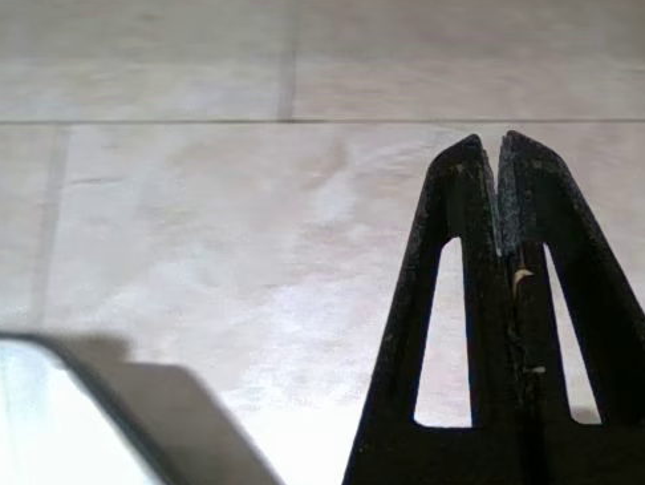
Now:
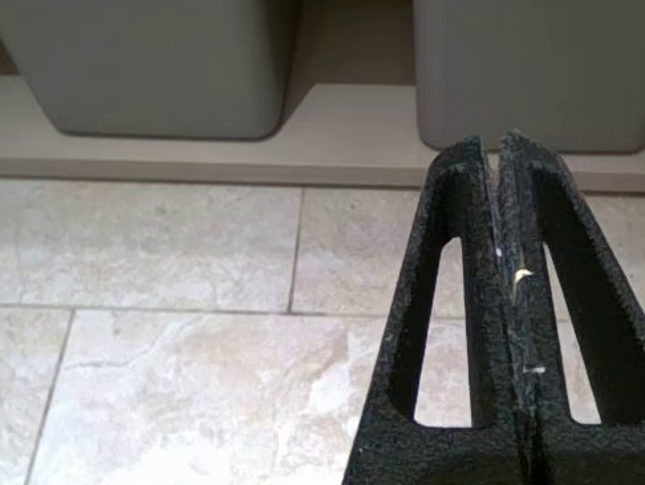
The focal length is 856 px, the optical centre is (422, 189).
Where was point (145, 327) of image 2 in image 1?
[140, 141]
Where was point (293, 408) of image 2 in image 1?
[297, 218]
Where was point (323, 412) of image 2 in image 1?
[327, 220]
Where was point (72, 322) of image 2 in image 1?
[65, 138]
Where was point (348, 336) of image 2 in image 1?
[348, 143]
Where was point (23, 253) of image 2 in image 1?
[5, 67]
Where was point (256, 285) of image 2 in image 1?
[251, 92]
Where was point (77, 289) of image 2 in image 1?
[66, 103]
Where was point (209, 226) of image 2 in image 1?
[195, 32]
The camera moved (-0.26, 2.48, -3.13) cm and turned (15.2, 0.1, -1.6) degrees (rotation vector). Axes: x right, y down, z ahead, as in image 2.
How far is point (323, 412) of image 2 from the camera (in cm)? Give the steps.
Match in image 1: (327, 220)
Lens distortion: small
With the camera's turn undone = (327, 220) rotated by (-15.2, -0.1, 1.6) degrees = (317, 452)
Parallax in y = 452 - 412 = 40 px
Pixels from centre = 452 - 189 = 263 px
Depth = (focal length * move down - pixels from centre * move ahead) / parallax = (856 * 2.48 - 263 * (-3.13)) / 40 = (2122.88 - (-823.19)) / 40 = 2946.07 / 40 = 73.7 cm
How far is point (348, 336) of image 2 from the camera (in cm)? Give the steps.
Match in image 1: (348, 143)
Lens distortion: small
With the camera's turn undone = (348, 143) rotated by (-15.2, -0.1, 1.6) degrees = (343, 371)
Parallax in y = 371 - 336 = 35 px
Pixels from centre = 371 - 189 = 182 px
Depth = (focal length * move down - pixels from centre * move ahead) / parallax = (856 * 2.48 - 182 * (-3.13)) / 35 = (2122.88 - (-569.66)) / 35 = 2692.54 / 35 = 76.9 cm
